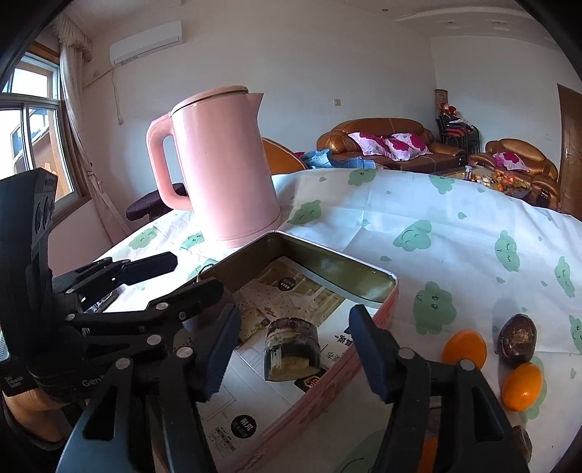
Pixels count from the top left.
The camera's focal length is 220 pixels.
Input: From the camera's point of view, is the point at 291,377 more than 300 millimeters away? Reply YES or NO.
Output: NO
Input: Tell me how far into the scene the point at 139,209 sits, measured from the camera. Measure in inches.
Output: Looks like 58.8 inches.
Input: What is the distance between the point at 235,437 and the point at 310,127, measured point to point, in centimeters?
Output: Roughly 281.0 centimeters.
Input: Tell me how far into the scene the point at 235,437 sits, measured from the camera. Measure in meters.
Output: The camera is 0.108 meters from the point at 235,437.
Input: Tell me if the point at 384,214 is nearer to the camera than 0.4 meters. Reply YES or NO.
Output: YES
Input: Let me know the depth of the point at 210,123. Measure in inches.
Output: Roughly 9.3 inches from the viewpoint.
